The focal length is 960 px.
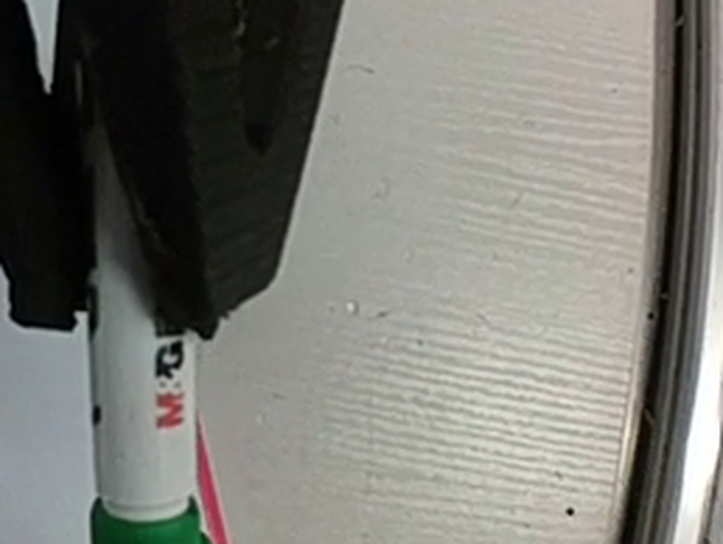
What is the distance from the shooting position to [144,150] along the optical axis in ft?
0.22

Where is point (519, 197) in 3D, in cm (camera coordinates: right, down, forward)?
(5.1, -2.3, 30.6)

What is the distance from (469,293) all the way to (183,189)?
232mm

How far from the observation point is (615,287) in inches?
11.94

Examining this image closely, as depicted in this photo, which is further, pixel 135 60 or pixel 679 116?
pixel 679 116

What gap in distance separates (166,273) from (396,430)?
21.5cm

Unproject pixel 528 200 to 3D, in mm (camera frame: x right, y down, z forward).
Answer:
(54, -22, 306)

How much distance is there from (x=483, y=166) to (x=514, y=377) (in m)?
0.07

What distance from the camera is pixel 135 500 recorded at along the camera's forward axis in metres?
0.08

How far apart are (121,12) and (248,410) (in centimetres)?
22.9

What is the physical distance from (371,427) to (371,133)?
0.09m

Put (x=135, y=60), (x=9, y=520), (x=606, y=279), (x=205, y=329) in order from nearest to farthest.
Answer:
(x=135, y=60)
(x=205, y=329)
(x=9, y=520)
(x=606, y=279)

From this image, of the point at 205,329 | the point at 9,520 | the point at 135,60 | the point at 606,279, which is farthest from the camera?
the point at 606,279

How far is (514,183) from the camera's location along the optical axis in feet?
1.01

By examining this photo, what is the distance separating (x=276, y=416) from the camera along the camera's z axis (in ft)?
0.92

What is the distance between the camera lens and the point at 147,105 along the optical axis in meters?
0.07

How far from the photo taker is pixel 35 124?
7.4 centimetres

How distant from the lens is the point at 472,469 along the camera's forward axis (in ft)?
0.94

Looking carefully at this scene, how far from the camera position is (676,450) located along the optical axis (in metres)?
0.29

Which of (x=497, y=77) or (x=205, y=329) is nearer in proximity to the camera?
(x=205, y=329)

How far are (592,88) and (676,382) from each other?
10.2cm

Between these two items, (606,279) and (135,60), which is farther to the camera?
(606,279)

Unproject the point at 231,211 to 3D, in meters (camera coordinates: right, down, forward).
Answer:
(-0.010, -0.005, 0.076)
